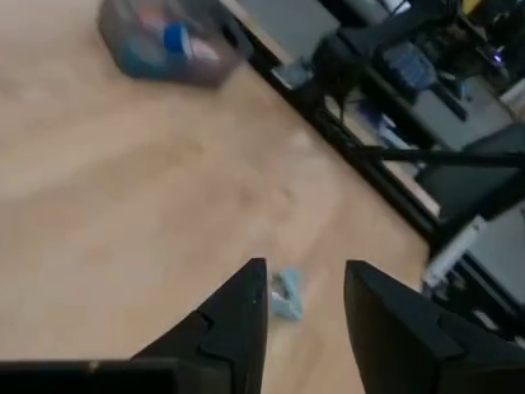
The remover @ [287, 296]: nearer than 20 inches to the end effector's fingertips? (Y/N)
Y
